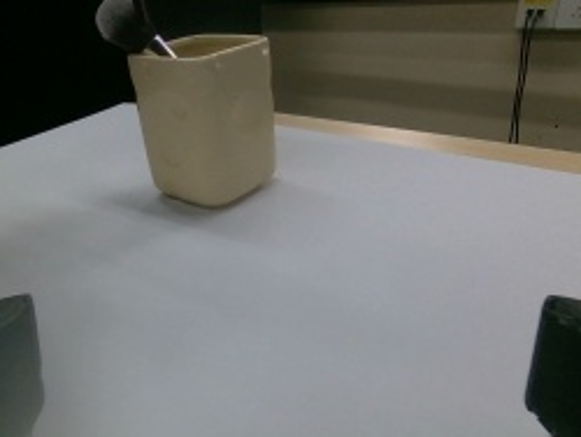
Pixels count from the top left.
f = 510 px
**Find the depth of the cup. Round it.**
approximately 34 centimetres

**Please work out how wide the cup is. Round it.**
approximately 10 centimetres

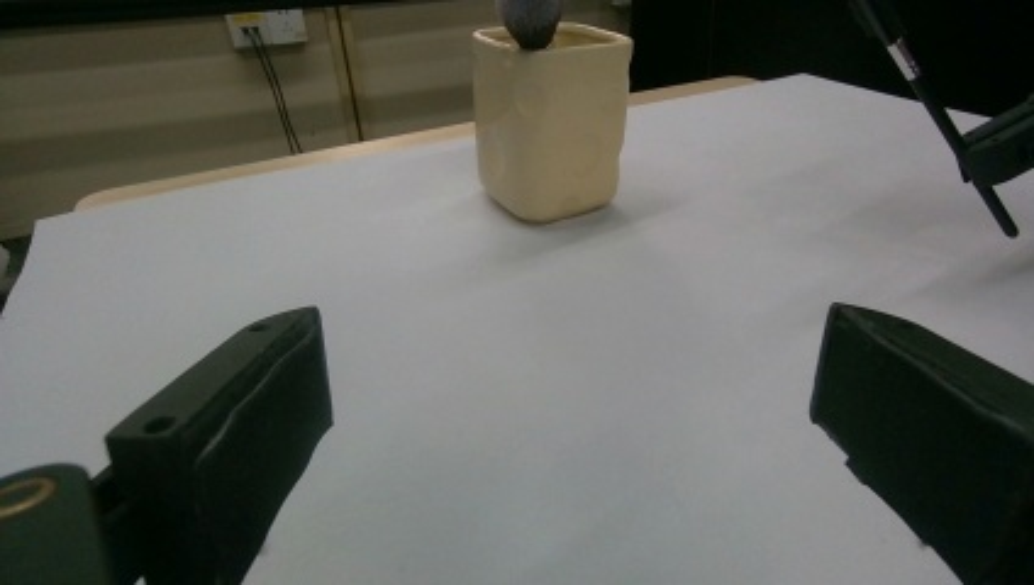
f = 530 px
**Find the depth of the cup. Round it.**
approximately 31 centimetres

